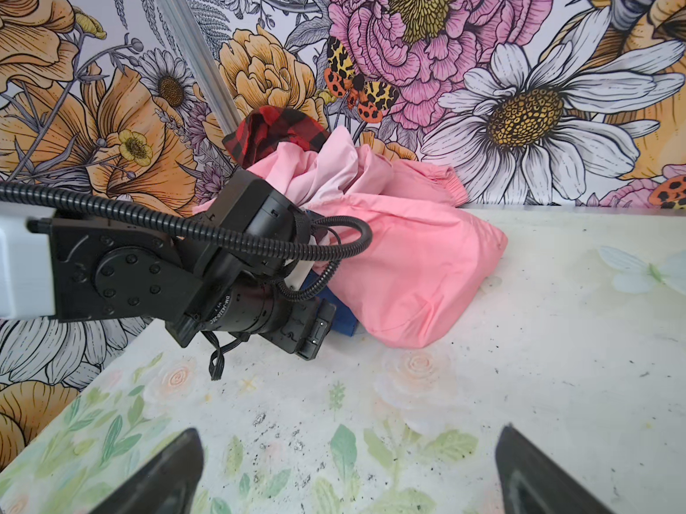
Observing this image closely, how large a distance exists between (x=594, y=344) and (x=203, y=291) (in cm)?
40.4

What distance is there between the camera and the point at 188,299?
21.3cm

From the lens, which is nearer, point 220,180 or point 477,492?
point 477,492

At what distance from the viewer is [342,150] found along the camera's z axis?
0.452 metres

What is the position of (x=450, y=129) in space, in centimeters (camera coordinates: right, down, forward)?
(19.1, -20.9, 53.2)

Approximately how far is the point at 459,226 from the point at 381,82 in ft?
1.064

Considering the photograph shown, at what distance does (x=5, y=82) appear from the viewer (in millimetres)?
466

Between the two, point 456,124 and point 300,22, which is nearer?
point 456,124

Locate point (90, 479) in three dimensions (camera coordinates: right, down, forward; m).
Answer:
(-0.347, 0.286, 0.397)

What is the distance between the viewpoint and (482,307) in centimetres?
39.6

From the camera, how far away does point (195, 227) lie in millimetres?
183

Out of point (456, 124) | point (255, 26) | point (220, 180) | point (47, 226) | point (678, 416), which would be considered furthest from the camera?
point (220, 180)

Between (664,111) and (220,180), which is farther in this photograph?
(220,180)

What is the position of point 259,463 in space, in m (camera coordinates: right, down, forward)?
(-0.099, 0.230, 0.342)

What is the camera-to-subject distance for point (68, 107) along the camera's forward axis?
20.84 inches

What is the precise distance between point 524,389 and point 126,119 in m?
0.785

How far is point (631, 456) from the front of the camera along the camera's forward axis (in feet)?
0.806

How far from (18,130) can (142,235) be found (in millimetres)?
498

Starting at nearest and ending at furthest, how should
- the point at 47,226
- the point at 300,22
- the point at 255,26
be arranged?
the point at 47,226 < the point at 300,22 < the point at 255,26

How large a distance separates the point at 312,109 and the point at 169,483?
67.8 centimetres

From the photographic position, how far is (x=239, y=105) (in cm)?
75.1

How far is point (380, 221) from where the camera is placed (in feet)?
1.283

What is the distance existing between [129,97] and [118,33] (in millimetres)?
100
